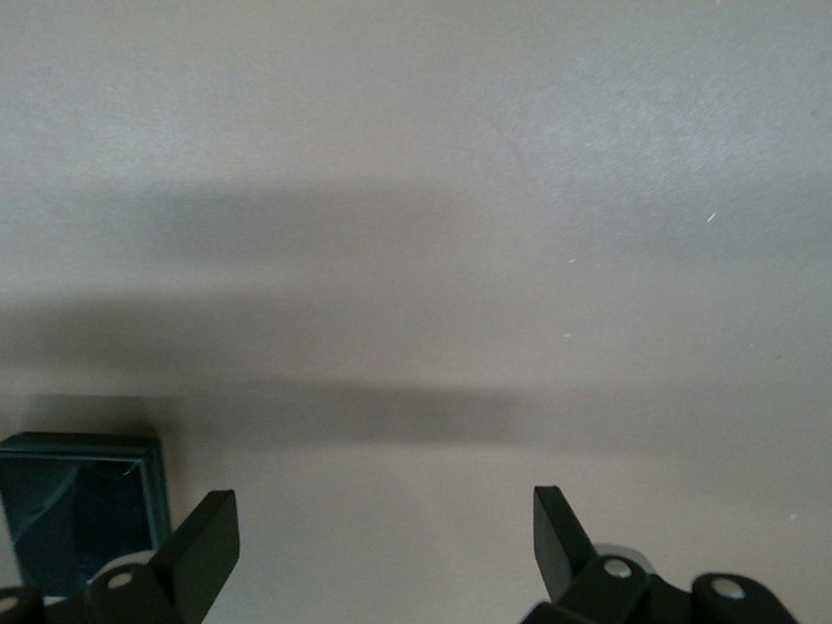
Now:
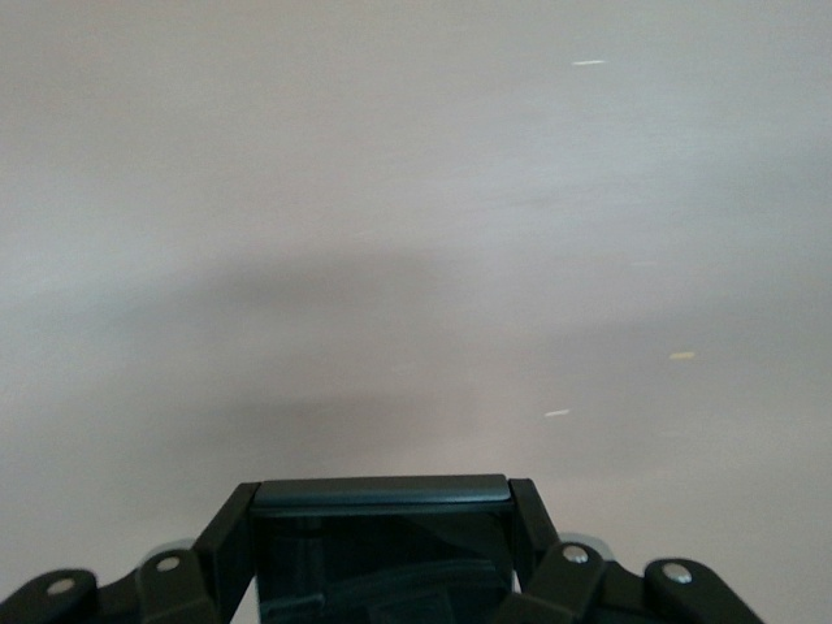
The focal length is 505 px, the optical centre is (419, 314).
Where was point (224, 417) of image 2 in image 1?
[422, 247]
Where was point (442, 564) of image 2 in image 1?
moved
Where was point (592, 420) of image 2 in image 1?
out of view
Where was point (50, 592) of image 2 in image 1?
on the gripper
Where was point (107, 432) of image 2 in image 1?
[246, 237]
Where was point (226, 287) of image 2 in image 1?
[480, 41]
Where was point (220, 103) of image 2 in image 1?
out of view
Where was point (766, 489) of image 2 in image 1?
out of view
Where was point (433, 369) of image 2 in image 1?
[749, 234]
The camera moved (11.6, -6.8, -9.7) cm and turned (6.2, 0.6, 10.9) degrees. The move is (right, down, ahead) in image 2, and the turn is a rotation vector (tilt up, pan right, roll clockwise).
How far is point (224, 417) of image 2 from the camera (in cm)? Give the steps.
In image 1: (422, 247)
Lens distortion: small
With the camera's turn undone = (422, 247) rotated by (-6.2, -0.6, -10.9) degrees = (409, 303)
Shift in x = 409 − 224 = 185 px
Pixels from centre = 409 − 419 = -10 px
Depth = (focal length × move right − pixels from centre × move ahead) / shift = (505 × 11.6 − (-10) × (-9.7)) / 185 = (5858 − 97) / 185 = 5761 / 185 = 31.1 cm
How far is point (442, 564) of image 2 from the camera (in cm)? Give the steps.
In image 1: it moved, so can't triangulate
Depth ≈ 13.7 cm
